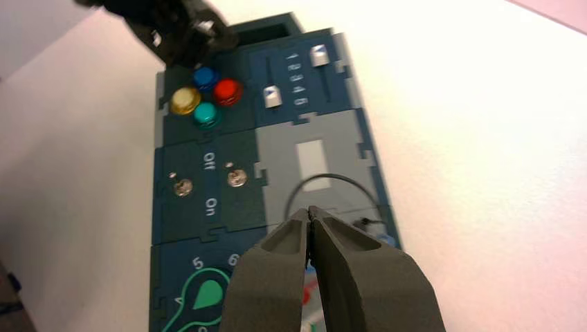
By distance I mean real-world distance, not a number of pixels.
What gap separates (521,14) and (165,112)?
19.04 inches

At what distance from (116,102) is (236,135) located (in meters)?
0.26

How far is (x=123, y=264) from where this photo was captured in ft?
1.15

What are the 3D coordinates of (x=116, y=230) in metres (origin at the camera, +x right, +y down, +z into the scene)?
(-0.219, 0.083, 0.365)

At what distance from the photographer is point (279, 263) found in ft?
0.27

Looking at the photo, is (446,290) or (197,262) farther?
(446,290)

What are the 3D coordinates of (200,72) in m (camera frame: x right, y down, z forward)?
(-0.099, -0.099, 0.318)

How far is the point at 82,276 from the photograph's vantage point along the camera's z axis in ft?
1.15

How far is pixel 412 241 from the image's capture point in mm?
317

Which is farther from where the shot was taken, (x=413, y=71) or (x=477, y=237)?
(x=413, y=71)

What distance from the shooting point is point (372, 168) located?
26.3cm

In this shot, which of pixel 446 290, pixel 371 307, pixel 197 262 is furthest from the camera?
pixel 446 290

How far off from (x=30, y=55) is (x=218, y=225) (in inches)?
19.87

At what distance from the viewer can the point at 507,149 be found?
0.34 metres

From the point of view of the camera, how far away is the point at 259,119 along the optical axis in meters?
0.30

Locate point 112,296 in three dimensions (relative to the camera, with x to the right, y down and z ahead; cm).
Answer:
(-20.7, 15.3, 33.7)

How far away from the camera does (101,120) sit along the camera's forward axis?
1.414ft

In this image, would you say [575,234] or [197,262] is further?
[575,234]

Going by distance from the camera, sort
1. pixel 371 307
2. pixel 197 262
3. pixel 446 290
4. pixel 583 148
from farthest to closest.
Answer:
pixel 583 148
pixel 446 290
pixel 197 262
pixel 371 307

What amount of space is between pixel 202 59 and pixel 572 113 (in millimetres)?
418

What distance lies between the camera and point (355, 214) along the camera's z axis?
0.823 ft

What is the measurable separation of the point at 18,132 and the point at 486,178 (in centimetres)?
65.1

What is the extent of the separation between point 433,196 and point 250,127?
21.7cm
